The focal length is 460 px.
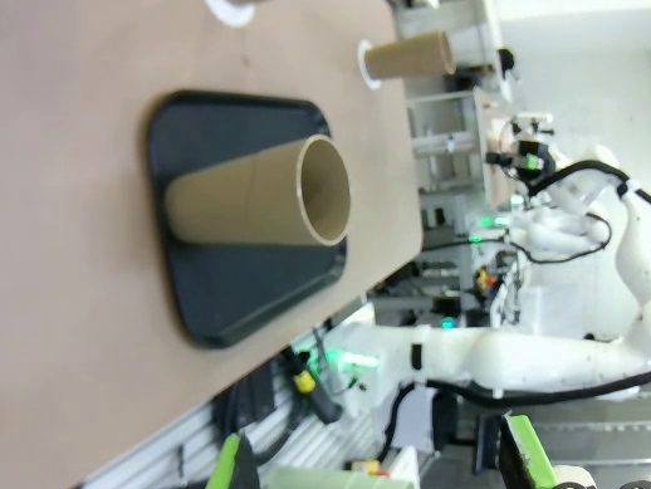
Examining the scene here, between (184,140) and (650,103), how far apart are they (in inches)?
200.87

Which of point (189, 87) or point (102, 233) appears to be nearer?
point (102, 233)

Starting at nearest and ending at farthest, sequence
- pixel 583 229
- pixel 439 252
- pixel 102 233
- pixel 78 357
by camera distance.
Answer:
1. pixel 78 357
2. pixel 102 233
3. pixel 583 229
4. pixel 439 252

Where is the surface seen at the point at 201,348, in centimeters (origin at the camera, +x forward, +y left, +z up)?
(44.3, 12.5, -10.4)

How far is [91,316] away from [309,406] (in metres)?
0.585

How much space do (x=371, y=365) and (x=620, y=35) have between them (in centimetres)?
437.8

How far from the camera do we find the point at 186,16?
43.6 centimetres

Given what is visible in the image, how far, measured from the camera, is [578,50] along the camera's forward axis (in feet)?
13.044

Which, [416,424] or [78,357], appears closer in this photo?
[78,357]

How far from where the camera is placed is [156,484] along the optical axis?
1.747 ft

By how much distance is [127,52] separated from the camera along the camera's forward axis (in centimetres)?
37.2

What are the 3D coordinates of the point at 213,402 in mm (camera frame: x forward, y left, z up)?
(649, 171, -236)

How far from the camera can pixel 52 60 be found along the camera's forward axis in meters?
0.304

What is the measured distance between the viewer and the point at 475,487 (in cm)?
349.6

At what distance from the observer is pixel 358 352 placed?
0.941 m

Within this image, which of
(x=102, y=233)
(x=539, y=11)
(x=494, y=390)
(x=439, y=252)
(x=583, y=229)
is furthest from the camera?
(x=539, y=11)

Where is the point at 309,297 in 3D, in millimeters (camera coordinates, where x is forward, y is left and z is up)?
(607, 21, -70)

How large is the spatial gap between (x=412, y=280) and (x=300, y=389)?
6.911ft

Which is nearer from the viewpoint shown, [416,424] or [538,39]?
[416,424]

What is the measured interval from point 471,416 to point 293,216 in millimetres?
3512

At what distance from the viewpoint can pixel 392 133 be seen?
0.929 meters

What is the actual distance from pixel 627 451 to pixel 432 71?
405.1cm

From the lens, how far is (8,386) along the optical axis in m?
0.264
